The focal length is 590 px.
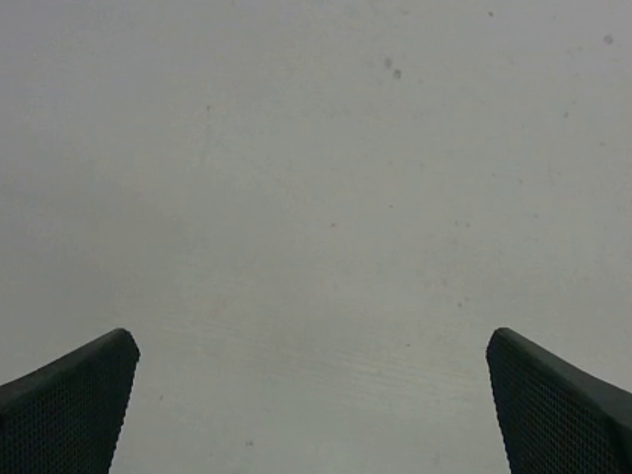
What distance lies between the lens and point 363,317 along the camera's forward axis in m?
0.386

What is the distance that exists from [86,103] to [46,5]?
9.0 cm

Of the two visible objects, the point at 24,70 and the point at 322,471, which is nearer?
the point at 322,471

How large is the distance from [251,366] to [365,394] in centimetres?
7.4

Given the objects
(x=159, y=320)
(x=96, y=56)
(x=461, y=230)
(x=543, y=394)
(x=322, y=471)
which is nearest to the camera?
(x=543, y=394)

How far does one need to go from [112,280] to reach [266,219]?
0.108m

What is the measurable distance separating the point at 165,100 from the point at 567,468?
0.390 metres

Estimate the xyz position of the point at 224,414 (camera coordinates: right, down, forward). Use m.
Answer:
(-0.057, 0.110, 0.361)

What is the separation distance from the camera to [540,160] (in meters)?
0.432

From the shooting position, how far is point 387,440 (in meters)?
0.362

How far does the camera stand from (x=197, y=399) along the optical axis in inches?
14.31

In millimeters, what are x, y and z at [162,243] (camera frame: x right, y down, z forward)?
(-101, 5, 395)

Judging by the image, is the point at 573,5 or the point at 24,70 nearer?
the point at 24,70

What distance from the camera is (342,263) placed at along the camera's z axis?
39.7 centimetres

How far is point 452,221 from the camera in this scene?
0.412 metres

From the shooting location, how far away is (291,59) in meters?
0.447

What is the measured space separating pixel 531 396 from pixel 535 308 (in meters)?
0.300

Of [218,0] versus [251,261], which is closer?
[251,261]

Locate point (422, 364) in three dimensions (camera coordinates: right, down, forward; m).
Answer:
(0.070, 0.083, 0.378)

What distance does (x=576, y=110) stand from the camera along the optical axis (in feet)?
1.471

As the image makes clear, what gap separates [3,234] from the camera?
391mm

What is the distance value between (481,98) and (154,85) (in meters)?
0.241

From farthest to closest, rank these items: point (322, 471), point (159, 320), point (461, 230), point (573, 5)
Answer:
1. point (573, 5)
2. point (461, 230)
3. point (159, 320)
4. point (322, 471)
